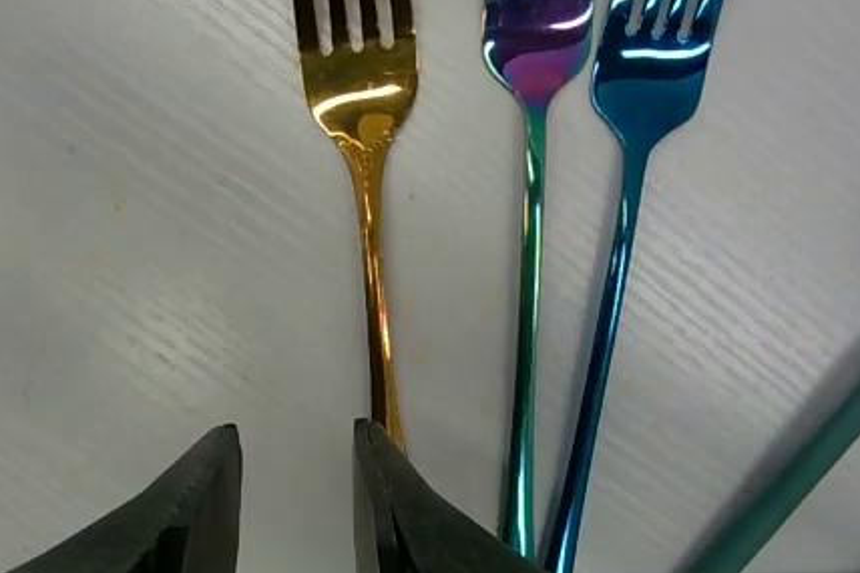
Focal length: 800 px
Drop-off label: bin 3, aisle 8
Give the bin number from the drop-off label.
Bin 3
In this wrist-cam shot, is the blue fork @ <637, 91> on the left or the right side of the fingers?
Right
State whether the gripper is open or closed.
The gripper is open, with a gap between its jaws.
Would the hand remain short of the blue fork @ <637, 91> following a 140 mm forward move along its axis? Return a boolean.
False
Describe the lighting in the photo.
The lighting is rather dim, with bright reflections on the shiny metal.
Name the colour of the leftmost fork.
Gold
